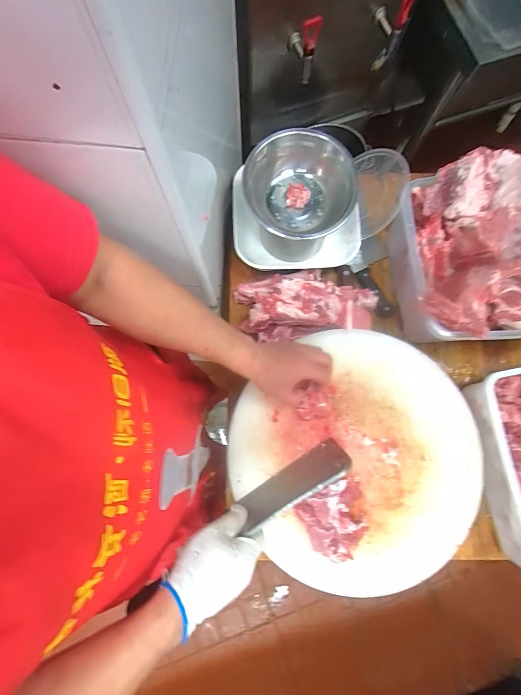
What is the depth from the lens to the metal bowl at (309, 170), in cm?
57.1
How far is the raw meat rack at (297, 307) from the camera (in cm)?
61.7
